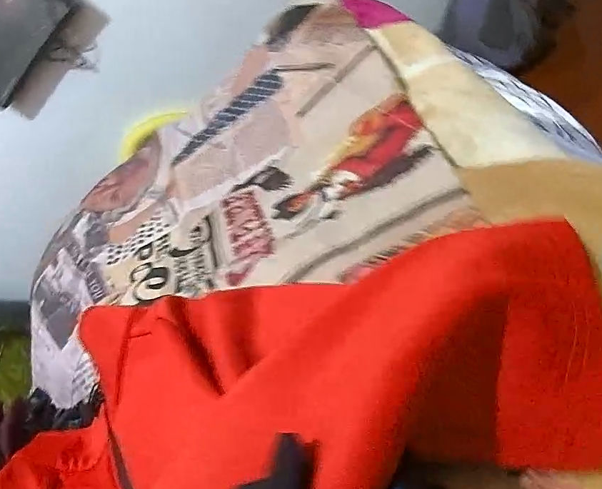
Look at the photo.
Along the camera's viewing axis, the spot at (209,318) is 22.1 centimetres out.
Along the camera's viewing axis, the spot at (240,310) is 21.9 centimetres out.
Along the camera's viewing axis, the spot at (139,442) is 24.7 centimetres out.
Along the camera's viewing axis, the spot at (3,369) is 135.3 centimetres out.
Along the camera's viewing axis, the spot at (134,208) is 66.8 centimetres out.
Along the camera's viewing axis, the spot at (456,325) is 10.8 centimetres out.
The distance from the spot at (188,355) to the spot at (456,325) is 15.2 centimetres.
